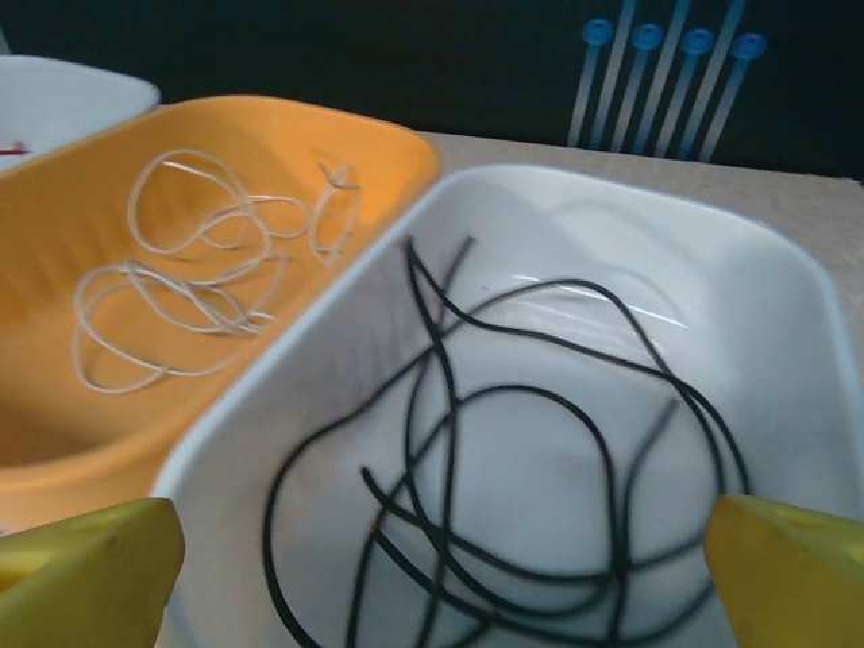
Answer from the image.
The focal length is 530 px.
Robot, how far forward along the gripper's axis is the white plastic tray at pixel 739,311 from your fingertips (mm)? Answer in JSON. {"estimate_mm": 145}
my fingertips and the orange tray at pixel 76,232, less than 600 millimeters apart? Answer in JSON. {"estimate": true}
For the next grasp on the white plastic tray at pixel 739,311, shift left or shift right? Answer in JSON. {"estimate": "right"}
